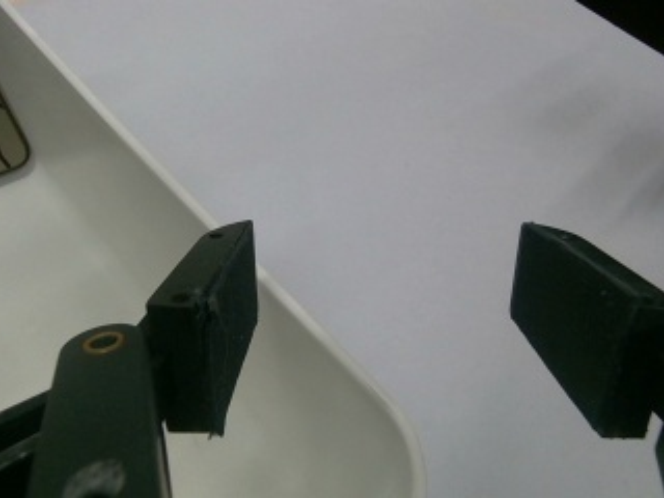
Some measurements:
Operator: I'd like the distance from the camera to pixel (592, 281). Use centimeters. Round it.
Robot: Estimated at 8 centimeters.
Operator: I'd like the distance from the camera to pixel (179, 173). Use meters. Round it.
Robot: I'd say 0.25 meters.
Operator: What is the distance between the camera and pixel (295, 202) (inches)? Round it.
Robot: Pixel (295, 202) sits about 10 inches away.
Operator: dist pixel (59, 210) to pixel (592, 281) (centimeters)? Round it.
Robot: That's roughly 23 centimeters.
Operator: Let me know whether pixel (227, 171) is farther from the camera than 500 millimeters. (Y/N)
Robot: N
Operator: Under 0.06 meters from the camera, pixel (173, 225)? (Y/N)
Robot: N
